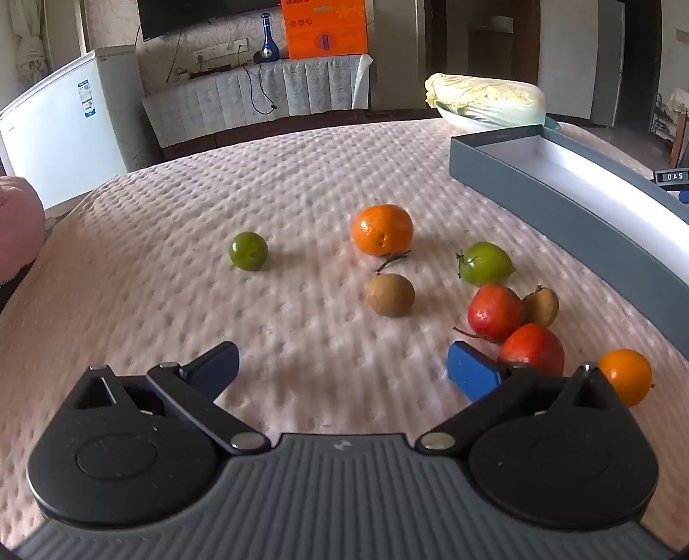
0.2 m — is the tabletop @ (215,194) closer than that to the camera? No
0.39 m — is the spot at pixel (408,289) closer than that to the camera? Yes
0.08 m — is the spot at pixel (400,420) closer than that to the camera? No
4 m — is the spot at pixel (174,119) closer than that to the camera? Yes
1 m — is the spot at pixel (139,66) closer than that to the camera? No
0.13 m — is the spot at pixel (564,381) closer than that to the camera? Yes
